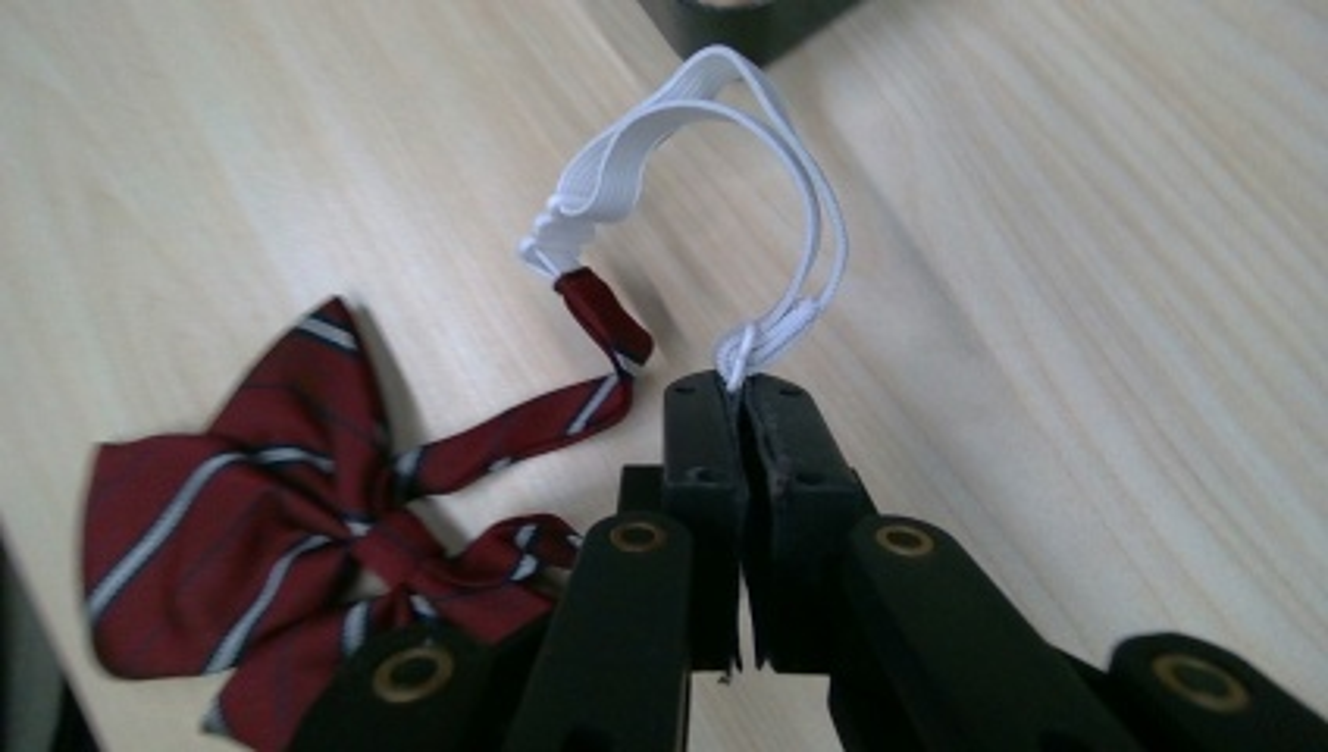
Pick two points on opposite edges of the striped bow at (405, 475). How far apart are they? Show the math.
True size: about 16.2 cm
Edges: (93, 636), (650, 349)
Apparent size = sqrt((650 - 93)^2 + (636 - 349)^2) = 627 px
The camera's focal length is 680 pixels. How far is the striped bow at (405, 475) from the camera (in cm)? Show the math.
Distance from the camera = focal length * true size / apparent size = 680 * 16.2 / 627 = 17.6 cm
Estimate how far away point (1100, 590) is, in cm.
16.2
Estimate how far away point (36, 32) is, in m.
0.204
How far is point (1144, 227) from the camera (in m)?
0.169
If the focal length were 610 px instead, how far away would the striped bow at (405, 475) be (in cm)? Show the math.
Distance from the camera = focal length * true size / apparent size = 610 * 16.2 / 627 = 15.8 cm
